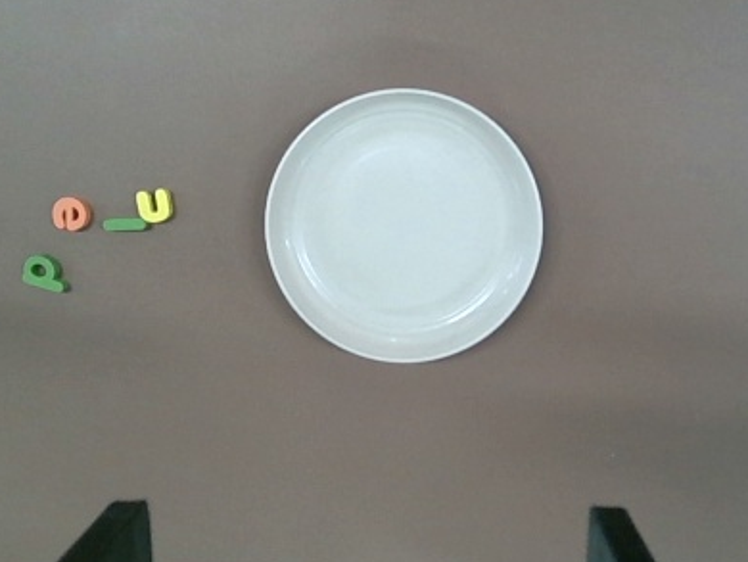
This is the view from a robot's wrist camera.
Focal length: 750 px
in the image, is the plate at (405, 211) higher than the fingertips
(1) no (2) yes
2
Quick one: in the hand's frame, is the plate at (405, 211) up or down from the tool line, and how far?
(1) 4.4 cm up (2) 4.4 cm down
1
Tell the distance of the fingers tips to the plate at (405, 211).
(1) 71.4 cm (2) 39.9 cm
2
